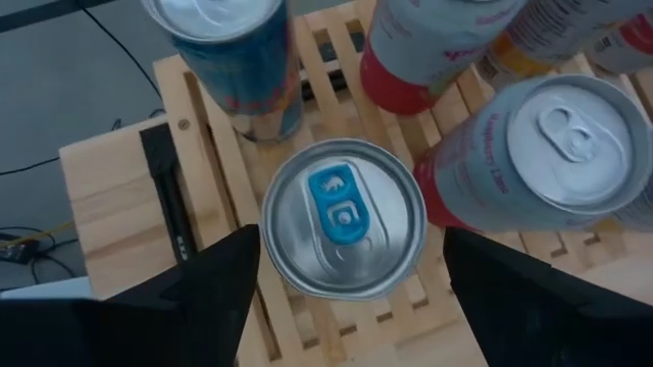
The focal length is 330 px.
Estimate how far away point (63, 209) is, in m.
1.158
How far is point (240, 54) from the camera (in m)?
0.123
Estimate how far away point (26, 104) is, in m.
1.285
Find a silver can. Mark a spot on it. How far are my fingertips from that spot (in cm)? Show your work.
Where the fingertips would meet: pixel (359, 244), depth ≈ 11.0 cm
Silver can: pixel (543, 163), depth ≈ 12.5 cm
Forward = object depth - fingertip depth = 12.5 - 11.0 = 1.5 cm
Right of the fingertips ≈ 7.2 cm
Down from the fingertips ≈ -2.8 cm
Total distance = sqrt(forward^2 + right^2 + down^2) = sqrt(1.5^2 + 7.2^2 + (-2.8)^2) = 7.9 cm
